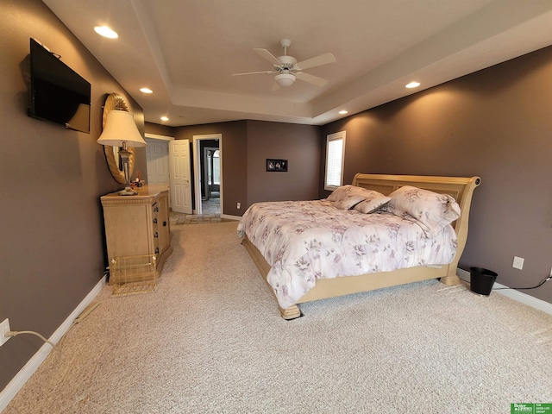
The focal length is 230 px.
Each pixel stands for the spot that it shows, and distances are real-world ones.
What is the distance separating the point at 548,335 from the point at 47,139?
13.3 ft

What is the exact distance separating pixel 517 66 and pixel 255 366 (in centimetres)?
359

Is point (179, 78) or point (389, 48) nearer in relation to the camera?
point (389, 48)

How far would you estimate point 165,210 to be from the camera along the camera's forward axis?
3240 mm

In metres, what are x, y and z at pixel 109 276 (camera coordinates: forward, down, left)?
(2.53, 0.76, 1.83)

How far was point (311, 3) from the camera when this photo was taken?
6.48 ft

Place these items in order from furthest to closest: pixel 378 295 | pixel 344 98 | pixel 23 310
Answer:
pixel 344 98
pixel 378 295
pixel 23 310

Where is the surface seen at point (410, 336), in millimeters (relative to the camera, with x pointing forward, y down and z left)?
(1788, 1007, -1047)

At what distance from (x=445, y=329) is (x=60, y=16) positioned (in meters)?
3.90

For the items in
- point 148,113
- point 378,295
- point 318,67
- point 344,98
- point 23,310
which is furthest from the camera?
point 148,113

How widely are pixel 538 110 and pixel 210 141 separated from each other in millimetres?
8818

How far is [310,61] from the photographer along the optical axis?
7.72 ft

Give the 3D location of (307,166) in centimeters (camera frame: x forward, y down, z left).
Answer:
(578, -101, -79)

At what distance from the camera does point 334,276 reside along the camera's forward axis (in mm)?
2064

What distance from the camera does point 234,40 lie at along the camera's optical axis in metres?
2.55

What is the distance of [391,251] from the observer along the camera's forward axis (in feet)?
7.39

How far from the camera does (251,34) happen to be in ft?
7.98

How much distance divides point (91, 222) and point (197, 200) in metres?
3.98

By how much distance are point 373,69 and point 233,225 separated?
3815 mm

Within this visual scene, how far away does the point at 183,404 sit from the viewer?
4.07 feet

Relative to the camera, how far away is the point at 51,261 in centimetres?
165

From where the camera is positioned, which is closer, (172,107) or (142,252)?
(142,252)

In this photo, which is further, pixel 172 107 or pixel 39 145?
pixel 172 107
